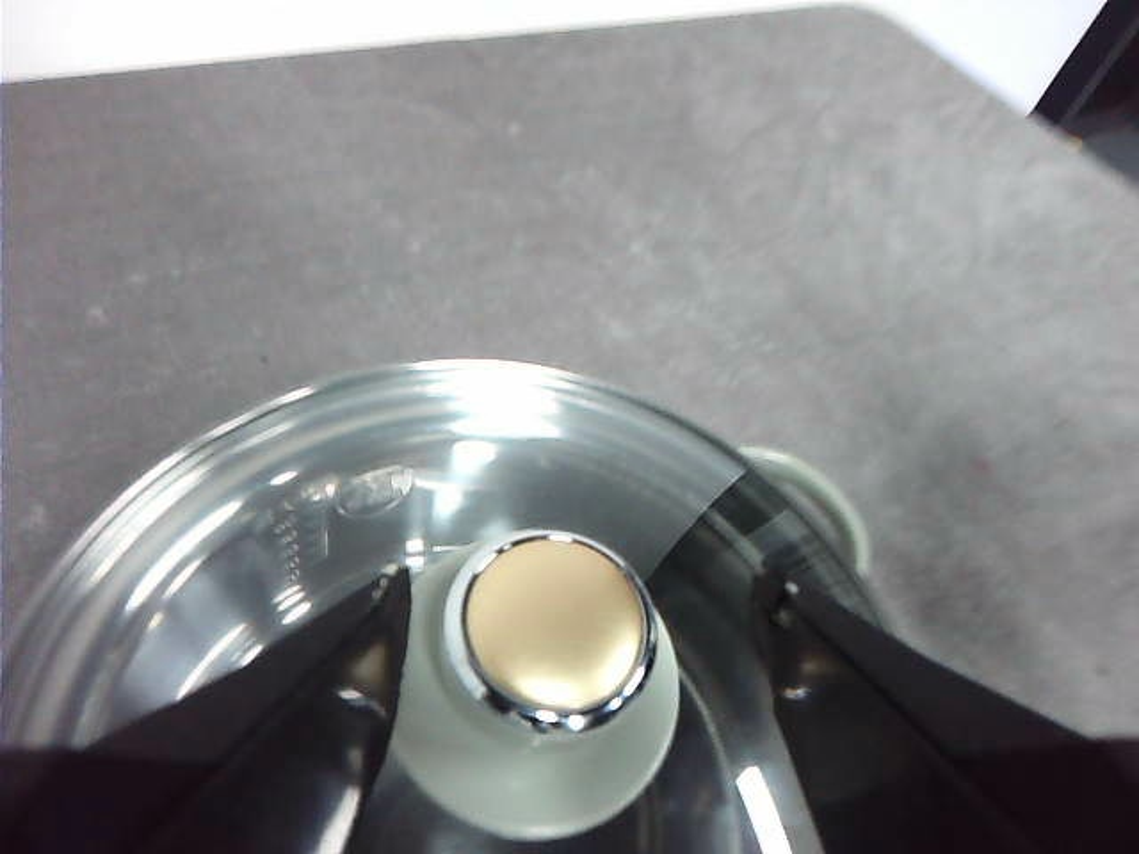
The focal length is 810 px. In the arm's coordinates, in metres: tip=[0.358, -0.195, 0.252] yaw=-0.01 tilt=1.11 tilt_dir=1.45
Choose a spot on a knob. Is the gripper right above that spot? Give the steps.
Knob: pixel (556, 627)
Going straight down, the gripper lands at: (545, 686)
Offset right in the image ≈ 0.002 m
Offset up in the image ≈ 0.013 m
Image right, in the arm's axes = (cos(yaw), sin(yaw)) = (cos(-0.01), sin(-0.01)) = (1.000, -0.010)
Image up, in the arm's axes = (-sin(yaw), cos(yaw)) = (0.010, 1.000)
Move = offset right × image right + offset up × image up = 0.002 × (1.000, -0.010) + 0.013 × (0.010, 1.000) = (0.002, 0.013) m
New position = tip + move = (0.358, -0.195) + (0.002, 0.013) = (0.360, -0.182) m
Length of the move = √(0.002² + 0.013²) = 0.013 m
Lined up (within 0.02 m)? 0.013 < 0.02, so yes
